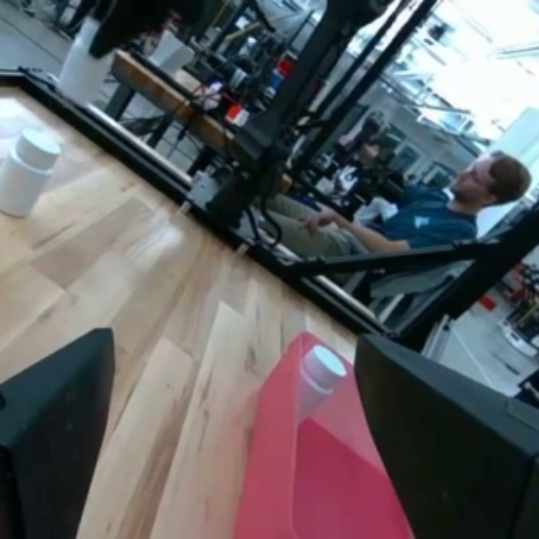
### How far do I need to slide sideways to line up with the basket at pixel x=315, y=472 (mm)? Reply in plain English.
Looks like 88 mm to the right.

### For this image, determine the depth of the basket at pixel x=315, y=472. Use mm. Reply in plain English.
That's 407 mm.

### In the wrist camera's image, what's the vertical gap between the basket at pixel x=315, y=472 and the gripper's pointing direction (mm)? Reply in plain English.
A correction of 241 mm down.

